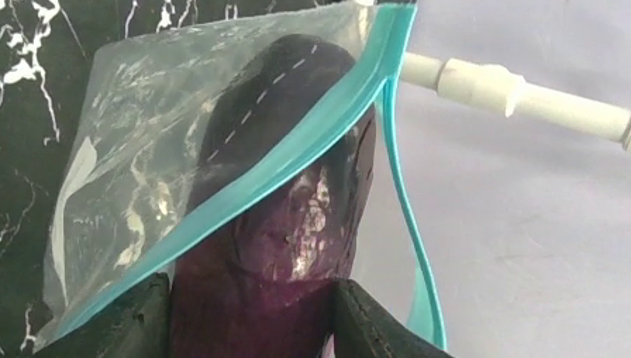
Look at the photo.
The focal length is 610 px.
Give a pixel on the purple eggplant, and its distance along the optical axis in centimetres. (x=271, y=258), 13.2 centimetres
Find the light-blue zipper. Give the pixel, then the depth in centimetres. (x=292, y=158), 13.4 centimetres
